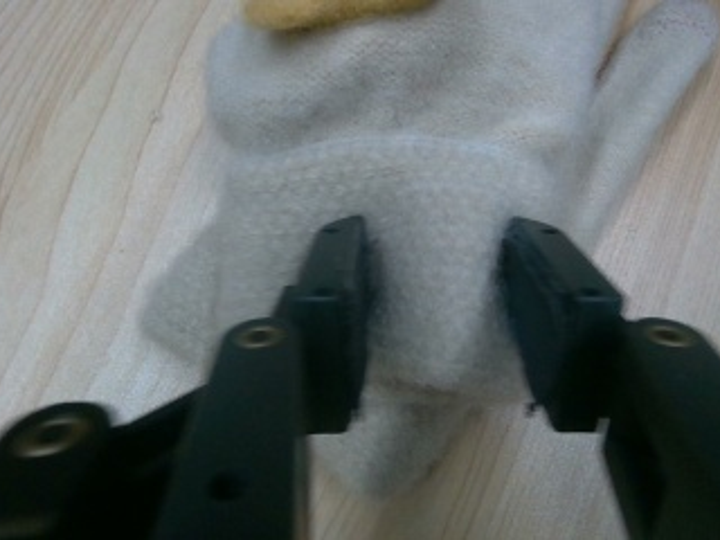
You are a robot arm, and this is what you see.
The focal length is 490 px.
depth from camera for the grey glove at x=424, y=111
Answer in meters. 0.118
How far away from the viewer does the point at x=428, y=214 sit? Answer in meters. 0.100
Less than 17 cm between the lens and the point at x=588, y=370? yes
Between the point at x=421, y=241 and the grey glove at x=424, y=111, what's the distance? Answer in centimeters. 3.8
